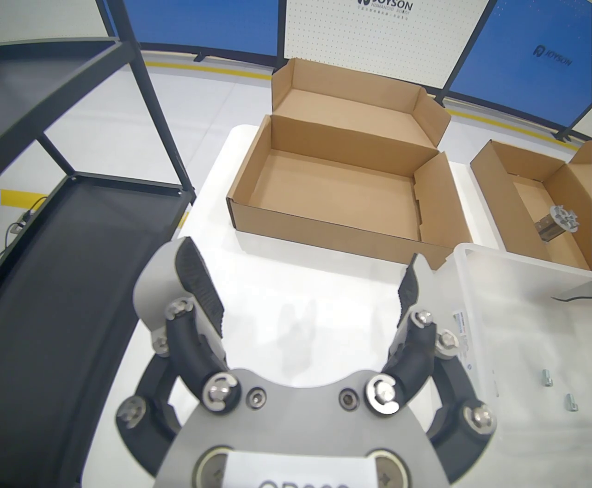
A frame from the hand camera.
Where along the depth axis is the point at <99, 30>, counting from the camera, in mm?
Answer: 1497 millimetres
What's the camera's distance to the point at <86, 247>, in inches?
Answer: 16.3 inches
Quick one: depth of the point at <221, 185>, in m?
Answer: 0.371 metres
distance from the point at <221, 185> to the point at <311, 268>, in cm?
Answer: 20.7 centimetres
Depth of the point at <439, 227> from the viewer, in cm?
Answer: 32.6 centimetres
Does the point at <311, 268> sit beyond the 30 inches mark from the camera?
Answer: no
